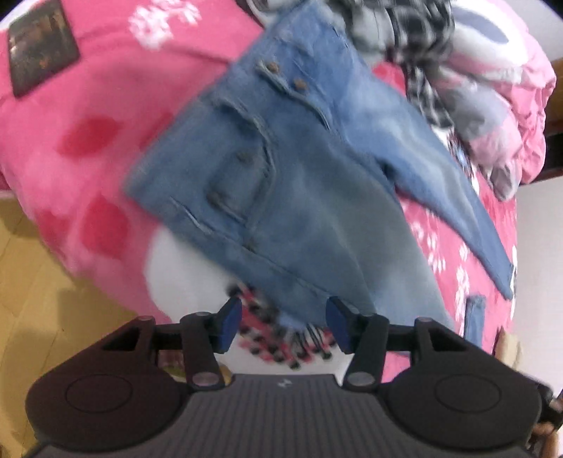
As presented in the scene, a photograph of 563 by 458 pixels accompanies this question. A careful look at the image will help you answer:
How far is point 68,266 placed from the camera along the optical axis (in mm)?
156

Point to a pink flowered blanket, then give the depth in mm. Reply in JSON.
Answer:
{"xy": [88, 141], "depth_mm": 159}

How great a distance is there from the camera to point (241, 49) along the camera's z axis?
23.5cm

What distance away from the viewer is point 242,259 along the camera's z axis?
0.625 ft

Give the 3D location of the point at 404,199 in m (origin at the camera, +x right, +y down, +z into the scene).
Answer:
(0.167, -0.060, 0.333)

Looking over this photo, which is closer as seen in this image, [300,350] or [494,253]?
[300,350]

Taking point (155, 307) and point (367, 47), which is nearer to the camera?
point (155, 307)

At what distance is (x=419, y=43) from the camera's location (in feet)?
1.065

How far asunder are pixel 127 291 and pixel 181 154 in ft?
0.371

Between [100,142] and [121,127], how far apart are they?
0.069 feet

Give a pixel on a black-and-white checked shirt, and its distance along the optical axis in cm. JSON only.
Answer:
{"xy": [419, 56], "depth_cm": 36.8}

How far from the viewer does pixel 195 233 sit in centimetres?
18.1

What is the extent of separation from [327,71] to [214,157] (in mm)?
189

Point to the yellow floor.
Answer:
[42, 282]

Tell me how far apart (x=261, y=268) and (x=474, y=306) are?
46.8 cm

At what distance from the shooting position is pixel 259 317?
205 mm

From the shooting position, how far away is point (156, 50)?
0.184 m

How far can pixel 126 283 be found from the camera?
0.177 metres

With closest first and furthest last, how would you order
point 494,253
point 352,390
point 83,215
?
1. point 352,390
2. point 83,215
3. point 494,253

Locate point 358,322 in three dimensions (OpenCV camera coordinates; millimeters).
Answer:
(31, 33, 103)
